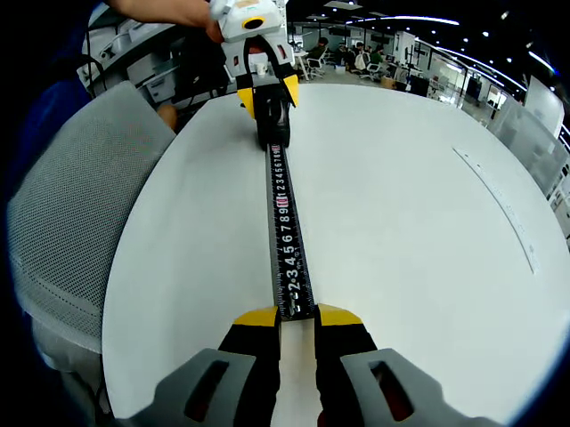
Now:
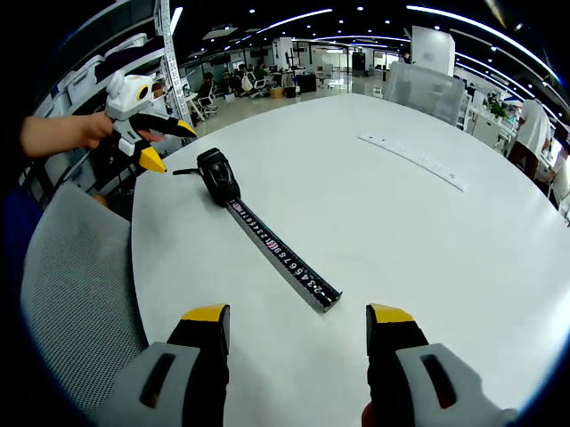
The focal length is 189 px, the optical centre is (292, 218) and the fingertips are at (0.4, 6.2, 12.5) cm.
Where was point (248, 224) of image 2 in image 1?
[273, 169]
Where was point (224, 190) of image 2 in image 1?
[270, 130]
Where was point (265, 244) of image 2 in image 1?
[275, 197]
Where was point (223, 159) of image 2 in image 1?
[283, 97]
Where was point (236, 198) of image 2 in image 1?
[281, 144]
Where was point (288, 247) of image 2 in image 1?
[296, 214]
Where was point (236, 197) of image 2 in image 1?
[282, 143]
